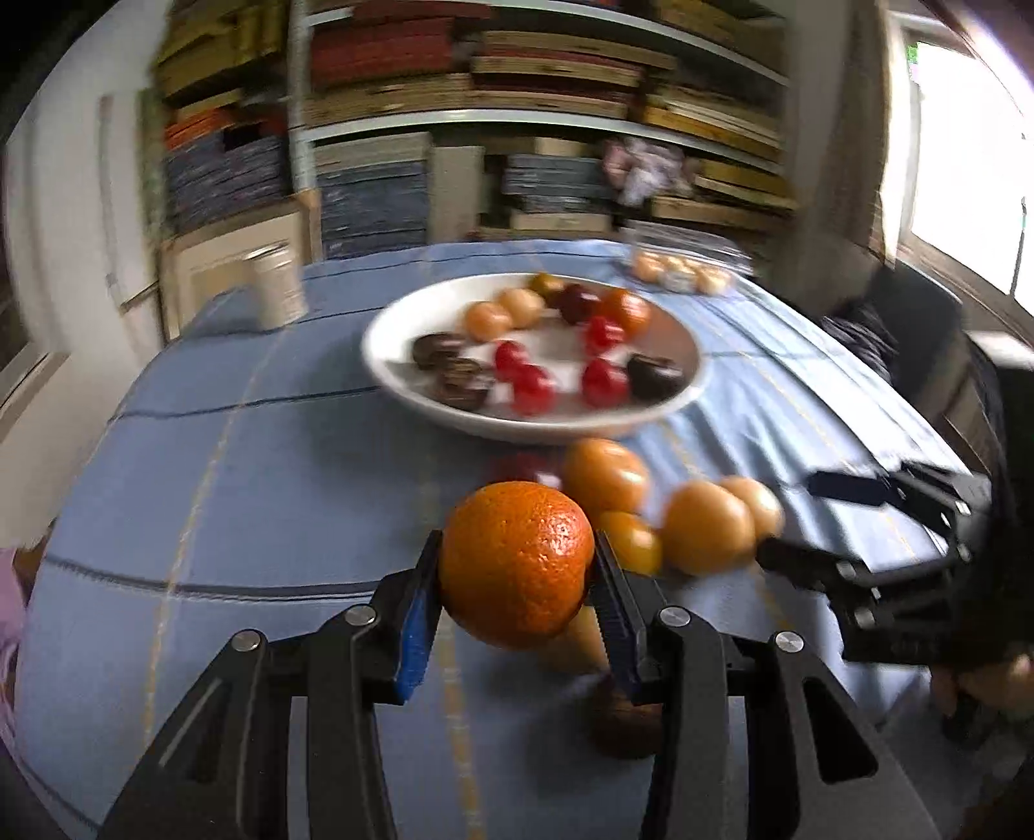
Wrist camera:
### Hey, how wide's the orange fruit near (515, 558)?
About 37mm.

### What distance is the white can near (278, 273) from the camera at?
The depth is 332mm.

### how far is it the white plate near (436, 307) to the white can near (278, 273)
184mm

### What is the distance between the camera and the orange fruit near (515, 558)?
Roughly 90mm.

